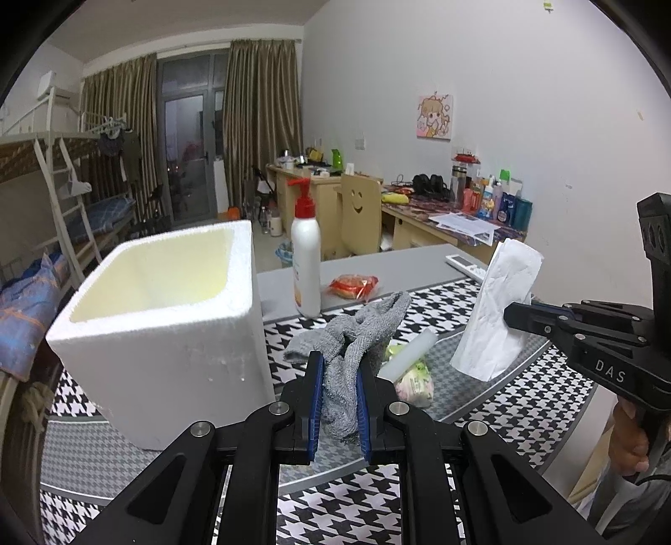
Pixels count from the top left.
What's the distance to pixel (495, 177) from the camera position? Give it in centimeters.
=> about 102.4 cm
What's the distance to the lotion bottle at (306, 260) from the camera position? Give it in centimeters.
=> about 33.3 cm
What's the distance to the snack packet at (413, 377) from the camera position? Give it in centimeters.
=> about 25.7 cm
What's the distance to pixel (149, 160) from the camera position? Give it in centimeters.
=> about 240.4 cm
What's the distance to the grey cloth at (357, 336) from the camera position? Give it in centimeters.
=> about 12.2 cm
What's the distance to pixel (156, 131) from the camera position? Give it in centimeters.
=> about 229.0 cm
